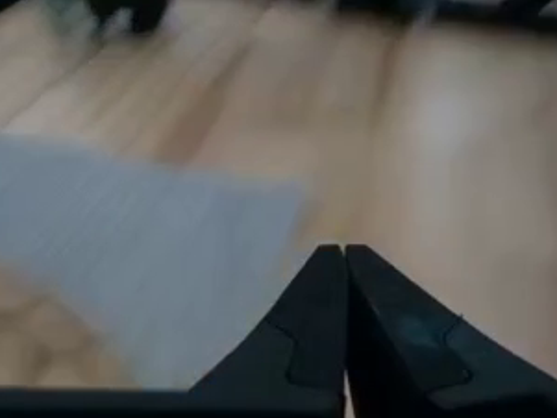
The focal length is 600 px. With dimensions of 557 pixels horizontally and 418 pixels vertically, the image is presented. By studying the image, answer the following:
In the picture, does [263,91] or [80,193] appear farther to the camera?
[263,91]

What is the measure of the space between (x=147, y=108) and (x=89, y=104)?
0.045 m

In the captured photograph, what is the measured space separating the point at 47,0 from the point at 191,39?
0.176 meters

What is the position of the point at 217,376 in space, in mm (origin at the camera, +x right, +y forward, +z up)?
(-6, 63, -17)

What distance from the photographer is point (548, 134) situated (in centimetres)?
47.0

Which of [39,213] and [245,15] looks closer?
[39,213]

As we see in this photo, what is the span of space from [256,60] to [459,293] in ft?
0.987

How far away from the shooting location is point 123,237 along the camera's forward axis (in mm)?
355

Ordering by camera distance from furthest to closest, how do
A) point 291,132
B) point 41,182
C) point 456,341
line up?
point 291,132 → point 41,182 → point 456,341

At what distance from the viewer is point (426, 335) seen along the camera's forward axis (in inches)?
2.82

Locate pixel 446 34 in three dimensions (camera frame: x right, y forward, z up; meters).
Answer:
(0.175, 0.608, 0.182)

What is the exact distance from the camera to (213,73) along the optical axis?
0.518 metres

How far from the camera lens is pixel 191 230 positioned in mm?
363

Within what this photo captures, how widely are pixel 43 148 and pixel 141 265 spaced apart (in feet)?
0.457

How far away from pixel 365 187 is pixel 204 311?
5.81 inches

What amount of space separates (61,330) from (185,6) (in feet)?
1.437

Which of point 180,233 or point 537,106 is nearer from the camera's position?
point 180,233

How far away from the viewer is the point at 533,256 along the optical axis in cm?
36.1

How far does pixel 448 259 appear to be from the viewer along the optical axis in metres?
0.354

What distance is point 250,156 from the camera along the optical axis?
42.4cm

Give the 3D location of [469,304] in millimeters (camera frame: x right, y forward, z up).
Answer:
(105, 329, -52)

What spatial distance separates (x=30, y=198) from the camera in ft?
1.240

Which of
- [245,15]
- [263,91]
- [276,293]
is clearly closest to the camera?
[276,293]
